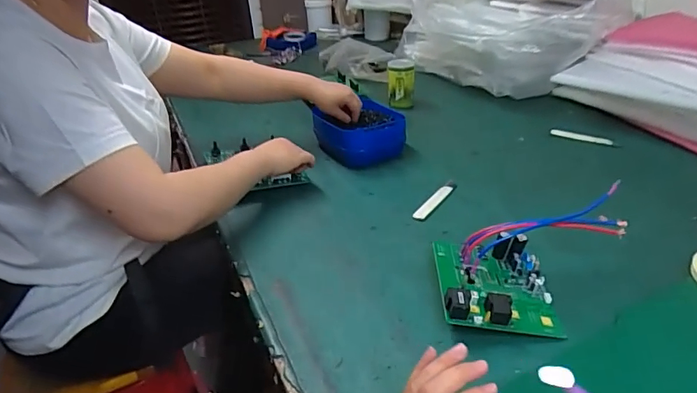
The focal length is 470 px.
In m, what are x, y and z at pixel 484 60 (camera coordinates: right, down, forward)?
(0.352, -0.352, 1.213)

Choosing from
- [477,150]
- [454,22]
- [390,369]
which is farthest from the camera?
[454,22]

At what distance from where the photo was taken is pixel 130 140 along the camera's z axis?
2.015 ft

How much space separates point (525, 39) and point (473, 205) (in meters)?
0.507

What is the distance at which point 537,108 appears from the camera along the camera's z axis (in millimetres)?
1129

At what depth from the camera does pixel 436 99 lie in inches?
50.85

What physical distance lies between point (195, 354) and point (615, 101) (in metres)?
1.163

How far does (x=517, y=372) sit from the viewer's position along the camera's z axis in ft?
1.639

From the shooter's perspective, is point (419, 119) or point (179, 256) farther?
point (419, 119)

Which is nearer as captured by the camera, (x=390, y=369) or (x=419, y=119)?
(x=390, y=369)

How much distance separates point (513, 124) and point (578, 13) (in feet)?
0.860

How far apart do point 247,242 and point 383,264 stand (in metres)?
0.221

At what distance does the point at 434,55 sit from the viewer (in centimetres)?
137.7

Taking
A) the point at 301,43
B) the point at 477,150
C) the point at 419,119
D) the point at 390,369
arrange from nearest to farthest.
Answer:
the point at 390,369
the point at 477,150
the point at 419,119
the point at 301,43

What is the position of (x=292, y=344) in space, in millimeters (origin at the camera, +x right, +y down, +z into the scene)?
(-66, 174, 553)

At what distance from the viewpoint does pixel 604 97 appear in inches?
40.64

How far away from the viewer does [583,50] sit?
1078 mm

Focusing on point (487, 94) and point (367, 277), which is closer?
point (367, 277)

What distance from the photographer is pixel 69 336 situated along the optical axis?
2.330 ft

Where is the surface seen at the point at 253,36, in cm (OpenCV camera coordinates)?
(-42.9, -72.4, 213.0)

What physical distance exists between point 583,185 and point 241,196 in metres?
0.642

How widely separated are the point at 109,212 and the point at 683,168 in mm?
962

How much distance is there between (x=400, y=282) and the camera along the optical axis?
0.640 metres
